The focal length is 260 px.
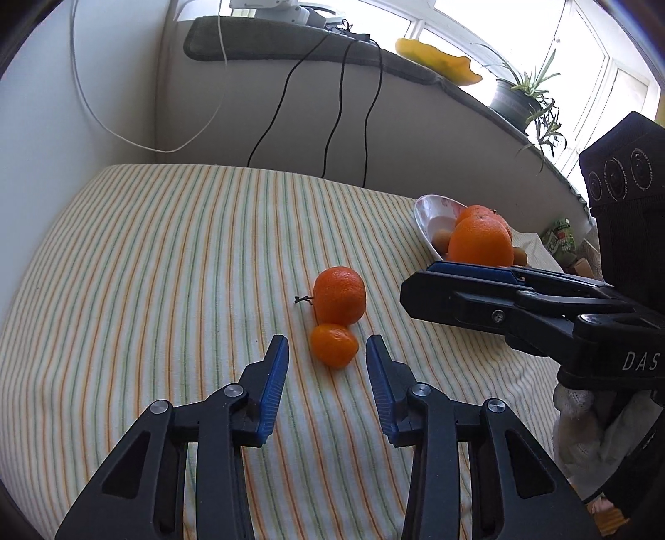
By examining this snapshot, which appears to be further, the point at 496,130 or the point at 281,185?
the point at 496,130

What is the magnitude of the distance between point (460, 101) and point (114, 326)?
0.58 meters

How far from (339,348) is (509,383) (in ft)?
0.53

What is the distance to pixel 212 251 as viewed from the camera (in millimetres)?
171

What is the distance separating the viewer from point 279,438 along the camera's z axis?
10.6 centimetres

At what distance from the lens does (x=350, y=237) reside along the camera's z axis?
22.5 centimetres

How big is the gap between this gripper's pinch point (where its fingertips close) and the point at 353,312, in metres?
0.03

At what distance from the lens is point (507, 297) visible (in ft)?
0.24

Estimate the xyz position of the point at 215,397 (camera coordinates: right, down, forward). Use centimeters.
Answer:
(-3.7, 4.0, 7.2)

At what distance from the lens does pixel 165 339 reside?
12.0 cm

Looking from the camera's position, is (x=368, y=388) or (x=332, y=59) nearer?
(x=368, y=388)

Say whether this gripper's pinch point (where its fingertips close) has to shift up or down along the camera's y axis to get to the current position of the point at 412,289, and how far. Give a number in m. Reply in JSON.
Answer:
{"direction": "up", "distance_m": 0.030}

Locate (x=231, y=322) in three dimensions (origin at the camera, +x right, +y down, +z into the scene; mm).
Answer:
(-57, 28, 143)

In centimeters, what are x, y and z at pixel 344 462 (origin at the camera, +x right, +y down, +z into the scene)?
(0.9, 9.5, 10.5)

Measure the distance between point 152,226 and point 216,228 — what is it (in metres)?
0.06

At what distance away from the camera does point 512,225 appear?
63.9 centimetres

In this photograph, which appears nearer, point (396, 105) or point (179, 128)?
point (179, 128)

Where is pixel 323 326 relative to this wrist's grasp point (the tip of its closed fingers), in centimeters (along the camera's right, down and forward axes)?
(-0.2, -0.6, 1.3)

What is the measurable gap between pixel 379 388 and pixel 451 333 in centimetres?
12.8

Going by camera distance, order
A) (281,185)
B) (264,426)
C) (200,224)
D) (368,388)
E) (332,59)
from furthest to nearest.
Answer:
(332,59) > (281,185) > (200,224) > (368,388) > (264,426)

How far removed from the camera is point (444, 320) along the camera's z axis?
0.09m

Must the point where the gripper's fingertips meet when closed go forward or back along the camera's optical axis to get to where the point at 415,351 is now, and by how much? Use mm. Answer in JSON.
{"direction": "forward", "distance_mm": 36}

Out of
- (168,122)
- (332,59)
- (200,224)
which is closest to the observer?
(200,224)

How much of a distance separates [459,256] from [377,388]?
148 millimetres

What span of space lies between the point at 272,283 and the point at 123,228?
13.7 cm

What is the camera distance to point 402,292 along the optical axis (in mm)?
97

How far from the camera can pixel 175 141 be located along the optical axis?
33.8 cm
